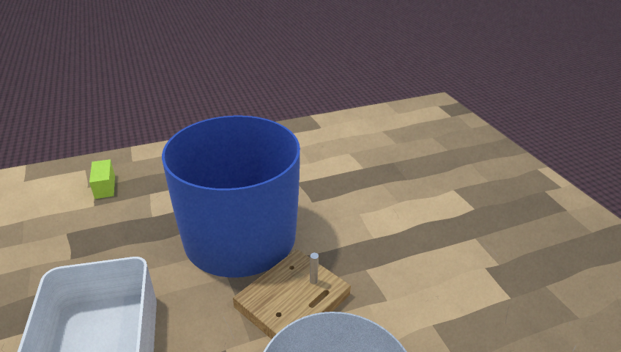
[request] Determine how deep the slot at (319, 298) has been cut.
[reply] 6 millimeters
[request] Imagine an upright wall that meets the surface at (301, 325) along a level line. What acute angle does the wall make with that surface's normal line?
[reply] 80°
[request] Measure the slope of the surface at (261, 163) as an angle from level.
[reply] 88°
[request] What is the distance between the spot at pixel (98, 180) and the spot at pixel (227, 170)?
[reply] 150 millimeters
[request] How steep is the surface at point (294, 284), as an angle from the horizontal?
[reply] 0°
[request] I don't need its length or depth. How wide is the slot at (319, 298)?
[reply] 6 millimeters
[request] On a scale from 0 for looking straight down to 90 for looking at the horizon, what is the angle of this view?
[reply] 54°
